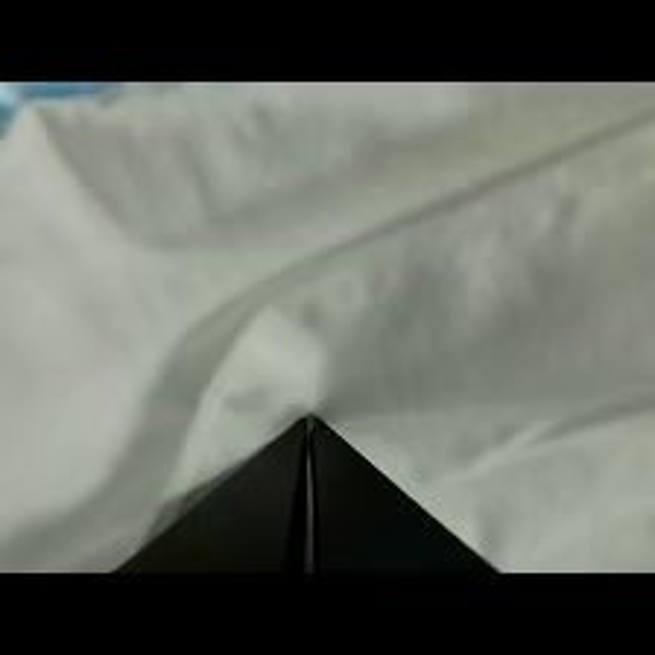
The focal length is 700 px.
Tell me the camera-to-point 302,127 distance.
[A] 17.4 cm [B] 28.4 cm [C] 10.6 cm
[A] 17.4 cm
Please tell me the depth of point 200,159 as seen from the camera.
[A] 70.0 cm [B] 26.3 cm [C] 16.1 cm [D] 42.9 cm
[C] 16.1 cm
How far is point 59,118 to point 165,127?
2.3 cm
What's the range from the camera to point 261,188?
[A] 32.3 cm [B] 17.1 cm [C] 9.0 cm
[B] 17.1 cm
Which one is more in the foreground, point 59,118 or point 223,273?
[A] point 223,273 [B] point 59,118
[B] point 59,118
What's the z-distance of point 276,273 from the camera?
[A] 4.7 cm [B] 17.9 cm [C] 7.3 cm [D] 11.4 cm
[B] 17.9 cm
